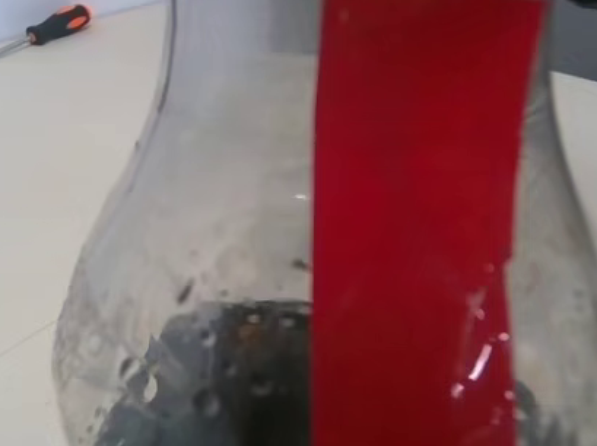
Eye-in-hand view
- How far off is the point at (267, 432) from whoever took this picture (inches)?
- Around 3.2 inches.
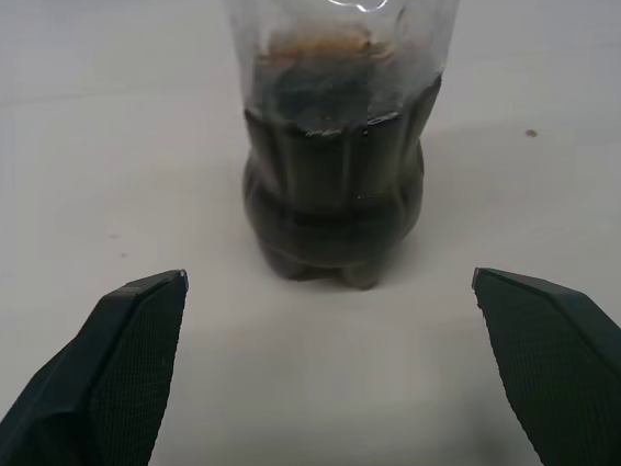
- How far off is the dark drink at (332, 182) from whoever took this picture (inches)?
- Around 4.4 inches.
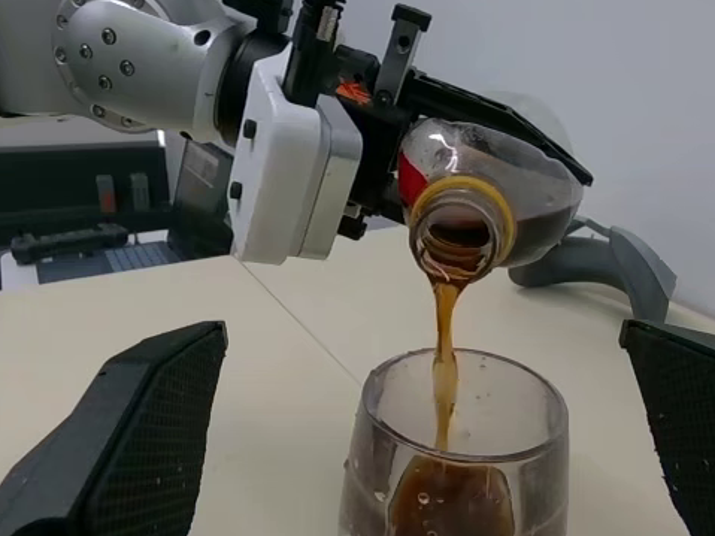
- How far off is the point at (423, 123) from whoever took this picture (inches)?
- Around 7.7 inches.
